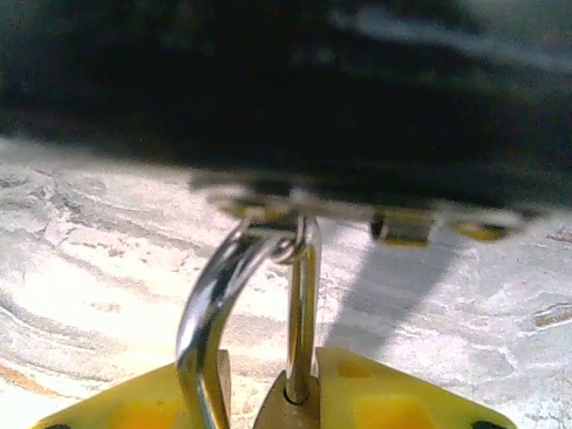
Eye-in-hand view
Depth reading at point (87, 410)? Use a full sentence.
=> Relative to the camera, point (87, 410) sits at a depth of 66mm.
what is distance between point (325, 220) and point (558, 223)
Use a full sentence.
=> The segment joining point (325, 220) and point (558, 223) has a length of 62mm.
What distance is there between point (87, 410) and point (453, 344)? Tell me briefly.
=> Measured point to point, point (87, 410) and point (453, 344) are 88mm apart.
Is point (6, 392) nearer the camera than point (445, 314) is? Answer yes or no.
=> yes
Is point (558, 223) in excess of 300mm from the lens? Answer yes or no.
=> no
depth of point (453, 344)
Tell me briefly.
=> The image puts point (453, 344) at a depth of 119mm.
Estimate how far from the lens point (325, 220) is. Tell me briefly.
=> From the viewpoint of this photo, point (325, 220) is 109mm away.
